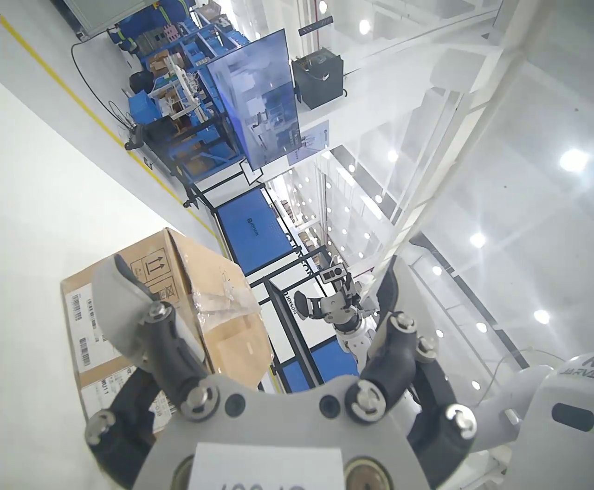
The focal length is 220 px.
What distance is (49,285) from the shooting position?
0.257 meters

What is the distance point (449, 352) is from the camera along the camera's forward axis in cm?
465.2

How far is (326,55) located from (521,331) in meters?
5.725

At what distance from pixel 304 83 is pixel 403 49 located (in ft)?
5.219

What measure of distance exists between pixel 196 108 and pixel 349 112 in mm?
2348

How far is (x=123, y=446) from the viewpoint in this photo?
62 mm

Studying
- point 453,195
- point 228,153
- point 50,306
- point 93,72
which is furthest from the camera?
point 453,195

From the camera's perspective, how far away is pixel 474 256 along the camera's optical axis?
4.390 m

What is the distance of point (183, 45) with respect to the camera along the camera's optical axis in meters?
3.875

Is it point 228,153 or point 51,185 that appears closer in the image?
point 51,185

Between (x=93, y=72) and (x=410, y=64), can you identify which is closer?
(x=93, y=72)

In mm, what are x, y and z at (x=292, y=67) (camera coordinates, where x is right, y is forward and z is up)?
(129, 3172, 2688)

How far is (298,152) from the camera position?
3.703m

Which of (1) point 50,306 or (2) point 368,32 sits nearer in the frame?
(1) point 50,306

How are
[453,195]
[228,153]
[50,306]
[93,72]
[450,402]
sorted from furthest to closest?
1. [453,195]
2. [228,153]
3. [93,72]
4. [50,306]
5. [450,402]

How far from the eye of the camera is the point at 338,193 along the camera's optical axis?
19.613 feet

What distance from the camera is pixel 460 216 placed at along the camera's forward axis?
14.805 ft

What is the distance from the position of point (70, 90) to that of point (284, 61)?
6.200ft

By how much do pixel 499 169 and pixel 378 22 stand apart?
337.5 cm

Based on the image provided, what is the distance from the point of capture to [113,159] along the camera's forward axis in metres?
1.804

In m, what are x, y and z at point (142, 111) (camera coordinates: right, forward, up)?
(-1.768, 2.655, 1.720)

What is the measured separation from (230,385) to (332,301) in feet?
1.435

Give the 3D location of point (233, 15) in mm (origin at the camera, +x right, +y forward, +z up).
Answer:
(-1066, 4373, 4966)
